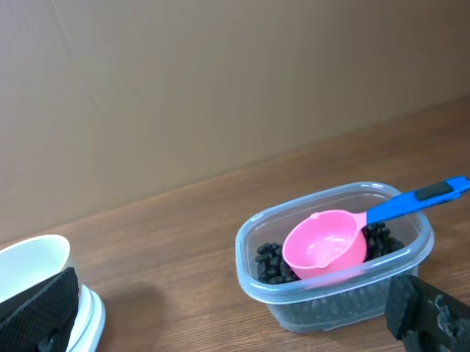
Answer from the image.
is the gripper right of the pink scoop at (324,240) no
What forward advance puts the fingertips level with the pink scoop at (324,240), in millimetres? Estimated 184 mm.
